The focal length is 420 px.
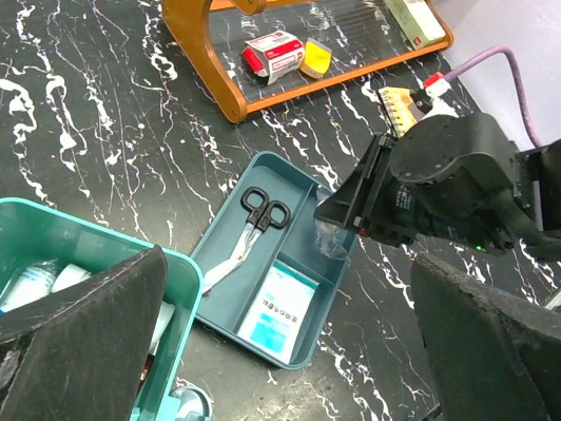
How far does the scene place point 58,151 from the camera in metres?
0.430

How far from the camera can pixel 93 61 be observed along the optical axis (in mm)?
487

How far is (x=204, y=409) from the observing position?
0.293 metres

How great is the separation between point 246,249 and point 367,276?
160 millimetres

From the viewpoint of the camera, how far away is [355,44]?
68.8cm

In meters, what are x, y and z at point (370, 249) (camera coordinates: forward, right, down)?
(0.532, 0.116, 0.050)

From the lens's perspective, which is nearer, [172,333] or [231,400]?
[172,333]

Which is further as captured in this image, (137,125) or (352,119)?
(352,119)

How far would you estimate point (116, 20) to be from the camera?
52.2cm

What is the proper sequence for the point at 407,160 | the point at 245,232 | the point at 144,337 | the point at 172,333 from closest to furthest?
the point at 144,337 → the point at 407,160 → the point at 172,333 → the point at 245,232

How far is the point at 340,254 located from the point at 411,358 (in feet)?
0.497

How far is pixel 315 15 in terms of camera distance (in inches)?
26.70

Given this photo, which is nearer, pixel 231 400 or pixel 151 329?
pixel 151 329

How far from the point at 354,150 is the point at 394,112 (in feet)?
0.370

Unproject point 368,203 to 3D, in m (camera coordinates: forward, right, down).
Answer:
(0.382, 0.082, -0.007)

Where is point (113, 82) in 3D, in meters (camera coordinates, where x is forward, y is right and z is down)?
(0.486, -0.196, -0.150)

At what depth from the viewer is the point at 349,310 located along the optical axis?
0.486 m

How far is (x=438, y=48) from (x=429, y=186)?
0.570 meters

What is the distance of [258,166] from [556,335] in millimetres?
455

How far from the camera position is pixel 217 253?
0.451 metres

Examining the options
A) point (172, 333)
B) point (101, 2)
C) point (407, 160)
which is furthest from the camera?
point (101, 2)

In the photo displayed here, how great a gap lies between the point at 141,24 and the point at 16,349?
0.550 m

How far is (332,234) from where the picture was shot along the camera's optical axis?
488mm
